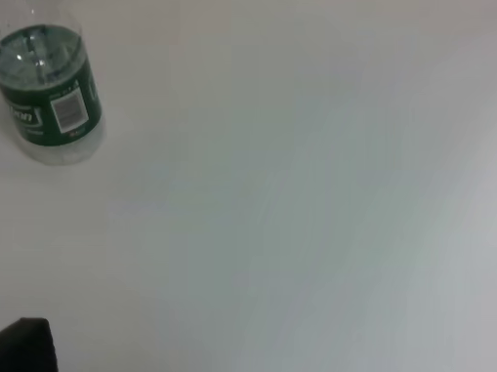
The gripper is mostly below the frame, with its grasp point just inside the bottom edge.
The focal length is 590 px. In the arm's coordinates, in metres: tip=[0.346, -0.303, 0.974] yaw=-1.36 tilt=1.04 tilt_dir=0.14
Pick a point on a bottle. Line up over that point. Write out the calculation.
Bottle: at (47, 90)
Spot straight below the gripper: below the picture
Gap right in the picture ≈ -0.137 m
Gap up in the picture ≈ 0.235 m
Picture right, in the arm's axes = (cos(yaw), sin(yaw)) = (cos(-1.36), sin(-1.36)) = (0.209, -0.978)
Picture up, in the arm's axes = (-sin(yaw), cos(yaw)) = (0.978, 0.209)
Move = gap right × picture right + gap up × picture up = -0.137 × (0.209, -0.978) + 0.235 × (0.978, 0.209) = (0.201, 0.183) m
Target = tip + move = (0.346, -0.303) + (0.201, 0.183) = (0.547, -0.120) m
Distance to move = √(0.201² + 0.183²) = 0.272 m
Already lined up (within 0.02 m)? 0.272 ≥ 0.02, so no
